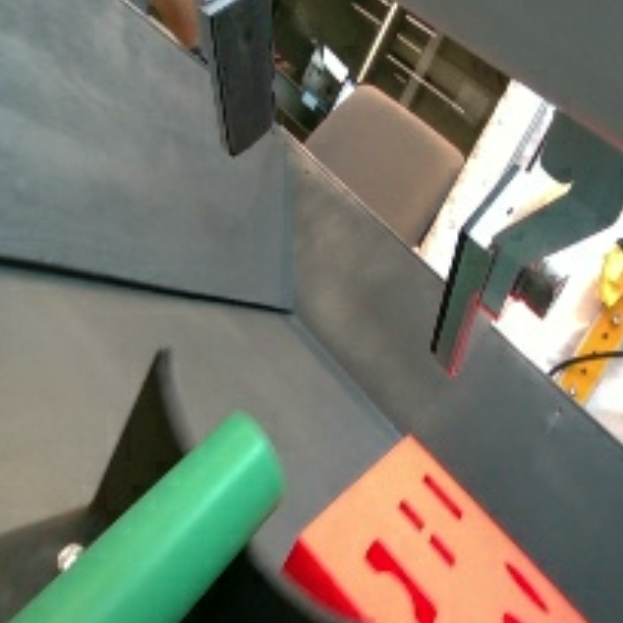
distance from camera to point (358, 32)? (in inches) Spell it out. -> One hundred eighty-seven inches
how far away is point (416, 465) from point (358, 32)
(in inches) Spell it out. -> One hundred ninety-four inches
What depth would a depth sensor at the camera report for point (422, 432)? (in inches) Spell it out. -> Twenty-three inches
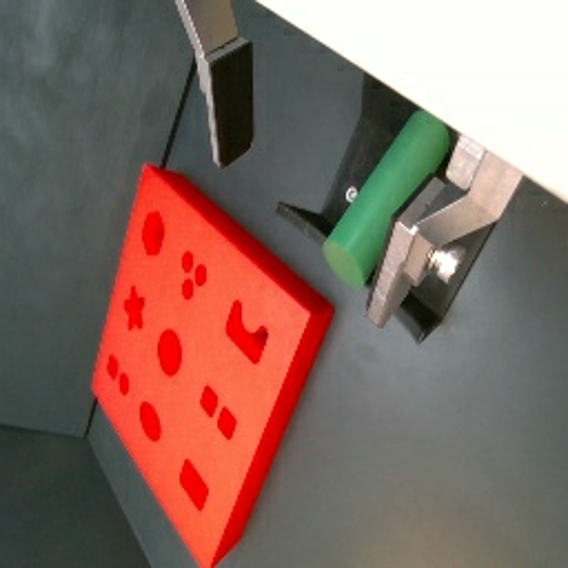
distance from camera to point (549, 526)? (in inches) Spell it out. -> Nine inches
how far away is point (227, 396) from point (549, 526)
(in inches) Spell it out. -> Ten inches
What depth would a depth sensor at the camera report for point (307, 143)? (in inches) Spell it out. -> Thirteen inches
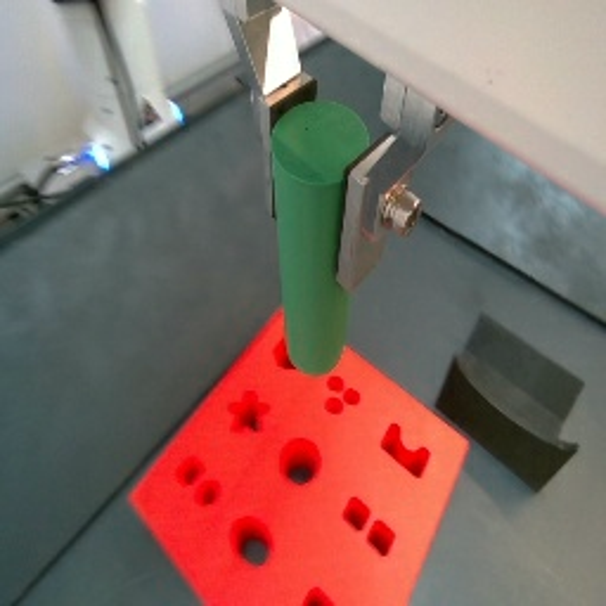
distance from camera to point (84, 372)? (in inches) Spell it out. -> Fifteen inches
how far away is point (280, 36) from point (450, 183)
(in inches) Spell it out. -> Twenty-one inches
What depth would a depth sensor at the camera report for point (450, 183)? (in inches) Spell it out. -> Twenty-three inches
